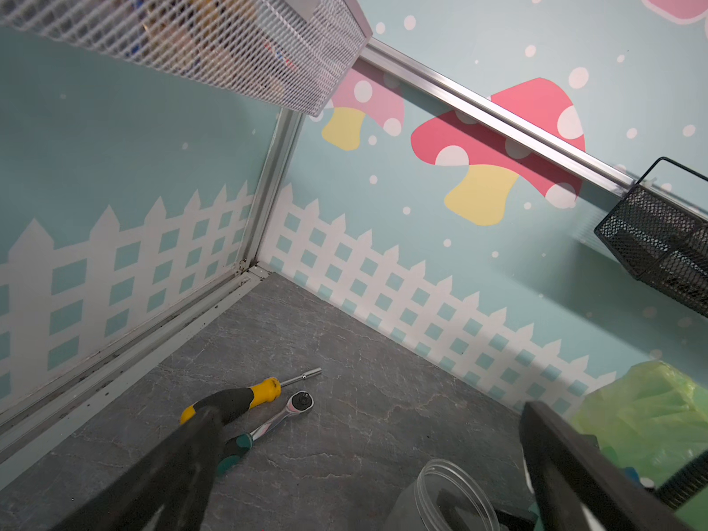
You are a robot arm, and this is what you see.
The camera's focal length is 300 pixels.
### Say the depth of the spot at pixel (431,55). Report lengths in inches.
18.1

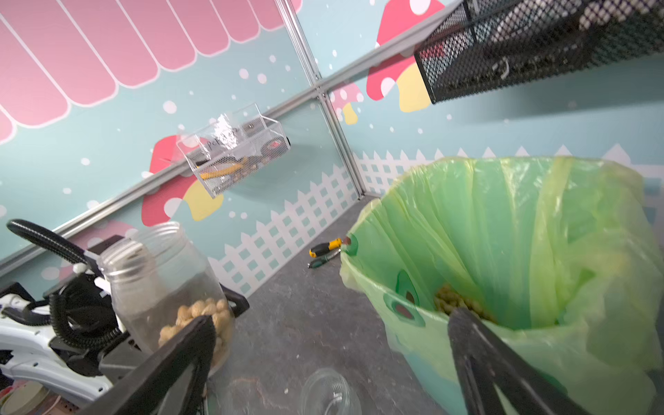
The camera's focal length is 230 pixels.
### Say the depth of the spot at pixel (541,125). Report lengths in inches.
16.8

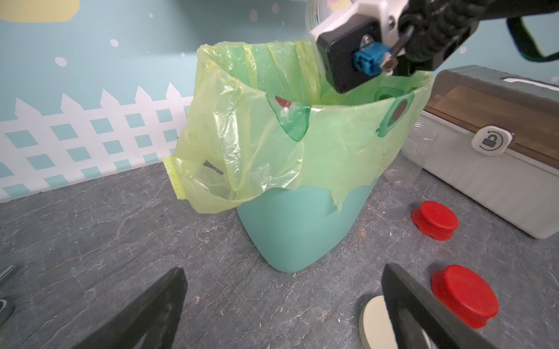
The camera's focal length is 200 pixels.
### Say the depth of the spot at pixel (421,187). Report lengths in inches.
18.5

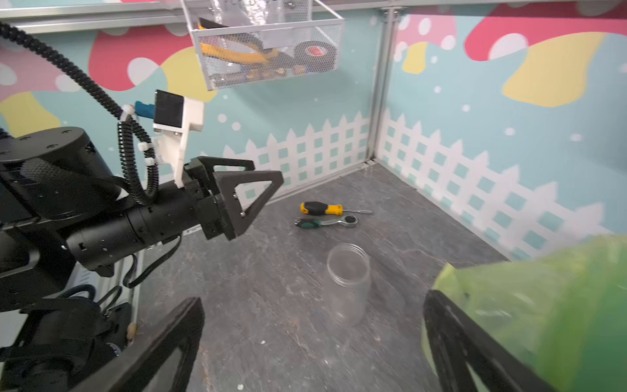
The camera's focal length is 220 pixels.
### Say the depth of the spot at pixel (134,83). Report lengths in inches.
16.6

